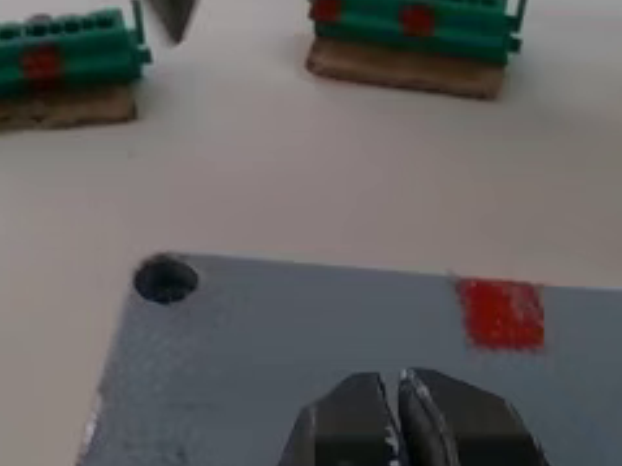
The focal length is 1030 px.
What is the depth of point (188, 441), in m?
0.109
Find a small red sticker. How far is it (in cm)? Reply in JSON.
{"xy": [498, 308], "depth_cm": 12.1}
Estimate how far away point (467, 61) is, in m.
0.235
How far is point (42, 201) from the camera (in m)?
0.213
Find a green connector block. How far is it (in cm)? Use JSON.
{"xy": [430, 16], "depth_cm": 22.7}
